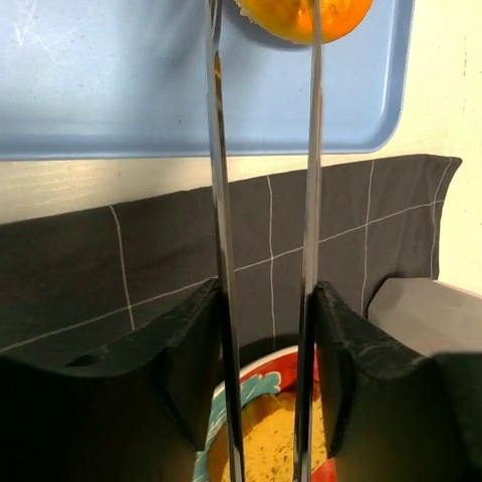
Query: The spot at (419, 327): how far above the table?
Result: 5.6 cm
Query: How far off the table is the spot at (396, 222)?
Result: 0.0 cm
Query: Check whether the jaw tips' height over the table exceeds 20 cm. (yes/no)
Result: no
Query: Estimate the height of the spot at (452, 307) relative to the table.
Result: 7.1 cm
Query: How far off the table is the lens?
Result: 20.0 cm
